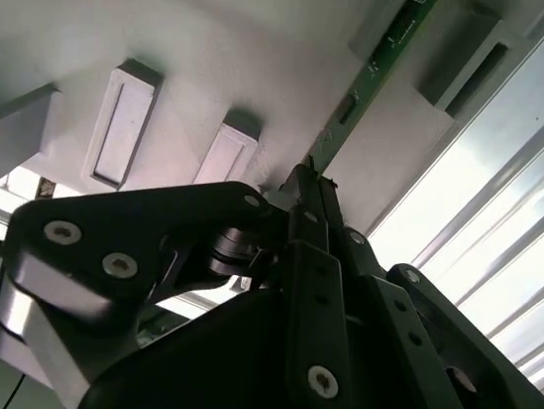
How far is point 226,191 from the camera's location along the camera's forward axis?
11.6 cm

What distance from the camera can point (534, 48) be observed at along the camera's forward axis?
0.532 ft

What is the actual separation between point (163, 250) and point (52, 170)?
136mm

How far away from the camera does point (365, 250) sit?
126mm

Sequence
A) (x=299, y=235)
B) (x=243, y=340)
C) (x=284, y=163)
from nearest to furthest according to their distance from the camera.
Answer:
(x=243, y=340), (x=299, y=235), (x=284, y=163)

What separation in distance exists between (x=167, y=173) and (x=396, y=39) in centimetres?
11.7

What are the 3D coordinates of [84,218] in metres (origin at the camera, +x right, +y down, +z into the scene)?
(-0.038, 0.003, 0.081)

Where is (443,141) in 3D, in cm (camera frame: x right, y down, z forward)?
(8.2, -3.0, 18.5)

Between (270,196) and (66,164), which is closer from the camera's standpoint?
(270,196)

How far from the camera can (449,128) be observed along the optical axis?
6.89 inches

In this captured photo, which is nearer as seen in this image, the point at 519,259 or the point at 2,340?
the point at 2,340

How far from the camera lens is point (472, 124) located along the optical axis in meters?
0.180

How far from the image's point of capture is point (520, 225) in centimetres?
20.7

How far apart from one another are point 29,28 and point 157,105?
0.188 feet

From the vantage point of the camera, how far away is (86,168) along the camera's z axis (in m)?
0.181

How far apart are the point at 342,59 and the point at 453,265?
0.137 metres

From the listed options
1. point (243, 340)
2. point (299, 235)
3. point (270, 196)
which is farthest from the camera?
point (270, 196)

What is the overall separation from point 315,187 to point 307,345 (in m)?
0.090

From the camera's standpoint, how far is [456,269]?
225 mm

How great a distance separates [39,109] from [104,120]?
0.091 feet

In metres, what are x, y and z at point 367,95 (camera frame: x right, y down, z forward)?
(0.036, -0.041, 0.149)

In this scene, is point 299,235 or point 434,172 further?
point 434,172

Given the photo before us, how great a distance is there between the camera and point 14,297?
0.073 metres
